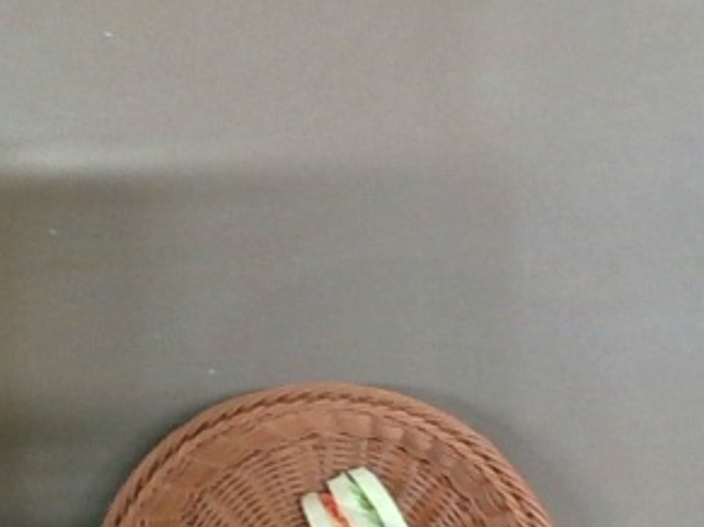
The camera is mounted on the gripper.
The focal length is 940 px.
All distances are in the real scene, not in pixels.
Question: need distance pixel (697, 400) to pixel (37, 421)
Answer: 0.429 m.

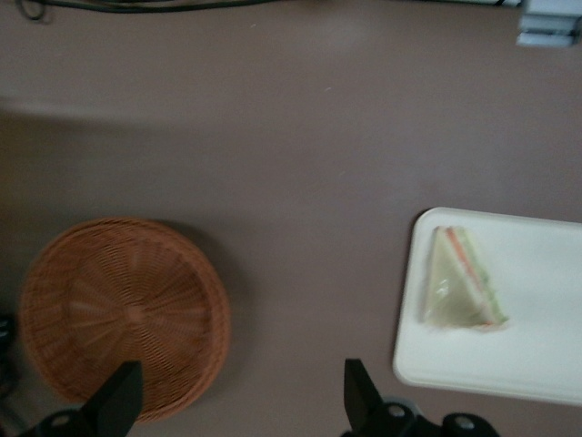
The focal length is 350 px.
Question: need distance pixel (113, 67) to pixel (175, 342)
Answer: 0.411 m.

